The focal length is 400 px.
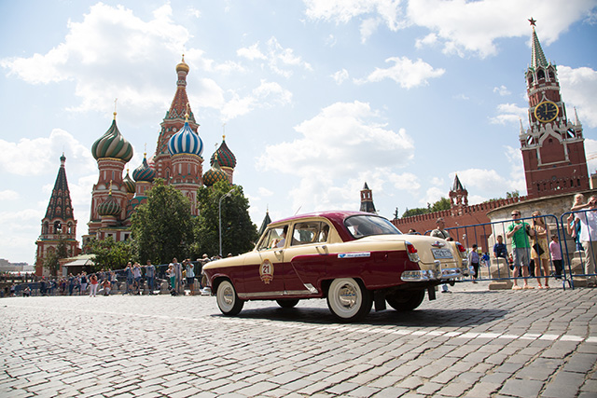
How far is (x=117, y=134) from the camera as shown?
74.7 m

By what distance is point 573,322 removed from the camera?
491cm

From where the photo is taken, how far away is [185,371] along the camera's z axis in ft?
12.8

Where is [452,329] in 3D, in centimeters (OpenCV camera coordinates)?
(197, 166, 507)

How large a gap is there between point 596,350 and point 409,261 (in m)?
2.43

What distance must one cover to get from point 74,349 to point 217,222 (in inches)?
1664

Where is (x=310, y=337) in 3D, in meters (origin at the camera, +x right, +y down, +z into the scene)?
(0.15, 1.82, 5.22)

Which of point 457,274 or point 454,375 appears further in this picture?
point 457,274

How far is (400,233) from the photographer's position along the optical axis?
695 cm

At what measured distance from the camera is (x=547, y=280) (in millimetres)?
9461

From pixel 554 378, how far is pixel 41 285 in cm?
4249

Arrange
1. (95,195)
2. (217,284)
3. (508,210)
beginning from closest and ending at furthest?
(217,284) < (508,210) < (95,195)

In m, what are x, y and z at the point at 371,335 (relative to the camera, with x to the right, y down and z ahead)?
(0.94, 1.75, 5.11)

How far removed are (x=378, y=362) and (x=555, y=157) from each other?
86.3 m

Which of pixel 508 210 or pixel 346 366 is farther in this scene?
pixel 508 210

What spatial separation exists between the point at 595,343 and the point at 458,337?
1.27 m

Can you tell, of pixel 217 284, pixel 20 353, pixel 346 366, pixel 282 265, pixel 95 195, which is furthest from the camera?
pixel 95 195

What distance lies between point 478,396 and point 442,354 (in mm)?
1151

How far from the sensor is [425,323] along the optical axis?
5.68m

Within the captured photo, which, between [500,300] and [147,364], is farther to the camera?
[500,300]

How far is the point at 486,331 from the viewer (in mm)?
4785

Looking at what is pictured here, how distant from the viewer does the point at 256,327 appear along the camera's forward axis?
21.0 ft

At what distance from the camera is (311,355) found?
4.24 meters
